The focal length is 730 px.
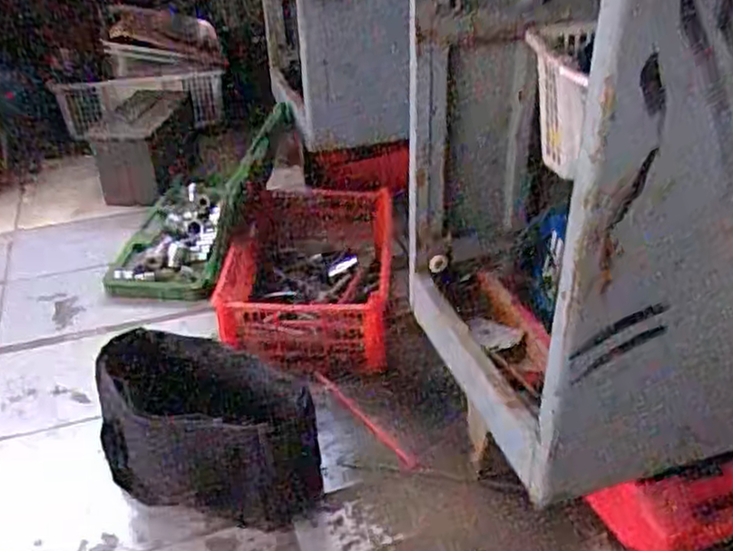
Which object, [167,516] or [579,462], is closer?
[579,462]

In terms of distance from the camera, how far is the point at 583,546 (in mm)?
934

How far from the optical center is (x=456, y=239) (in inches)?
40.41

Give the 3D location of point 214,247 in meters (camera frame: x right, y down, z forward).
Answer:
(-0.303, -0.055, 1.462)

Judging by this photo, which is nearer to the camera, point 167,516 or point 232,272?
point 167,516

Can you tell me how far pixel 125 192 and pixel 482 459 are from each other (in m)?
1.220

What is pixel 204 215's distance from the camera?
1.610m

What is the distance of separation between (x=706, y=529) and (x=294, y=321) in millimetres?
671

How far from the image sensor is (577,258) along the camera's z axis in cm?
62.8

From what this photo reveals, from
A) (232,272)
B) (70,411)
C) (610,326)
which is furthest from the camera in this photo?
(232,272)

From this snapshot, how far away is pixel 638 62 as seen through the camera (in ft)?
1.762

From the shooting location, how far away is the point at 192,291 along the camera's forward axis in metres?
1.377

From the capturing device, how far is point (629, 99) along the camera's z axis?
559mm

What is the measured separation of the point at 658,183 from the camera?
0.586 meters

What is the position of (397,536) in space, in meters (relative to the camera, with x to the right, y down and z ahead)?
(0.042, 0.348, 0.963)

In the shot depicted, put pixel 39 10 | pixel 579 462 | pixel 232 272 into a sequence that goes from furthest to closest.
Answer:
pixel 39 10, pixel 232 272, pixel 579 462

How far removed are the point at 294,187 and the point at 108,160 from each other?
1.633 ft

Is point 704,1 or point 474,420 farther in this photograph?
point 474,420

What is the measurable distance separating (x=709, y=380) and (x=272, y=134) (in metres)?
1.081

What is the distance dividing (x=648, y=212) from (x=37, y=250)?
4.173ft

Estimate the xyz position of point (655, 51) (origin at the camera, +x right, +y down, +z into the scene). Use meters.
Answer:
(0.208, -0.161, 0.532)

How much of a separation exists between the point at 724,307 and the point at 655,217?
0.152 metres

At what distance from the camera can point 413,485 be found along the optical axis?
103.3 centimetres
